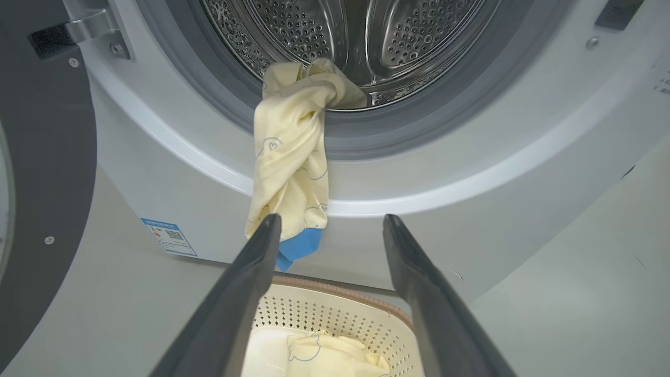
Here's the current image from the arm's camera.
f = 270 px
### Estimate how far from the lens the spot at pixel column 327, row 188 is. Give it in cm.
30.4 centimetres

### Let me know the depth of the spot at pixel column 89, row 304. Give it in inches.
17.2 inches

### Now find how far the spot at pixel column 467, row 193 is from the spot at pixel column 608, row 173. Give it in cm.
12.6 centimetres

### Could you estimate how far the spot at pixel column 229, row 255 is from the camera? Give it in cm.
46.0 centimetres

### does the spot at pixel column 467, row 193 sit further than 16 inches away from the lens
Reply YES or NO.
NO

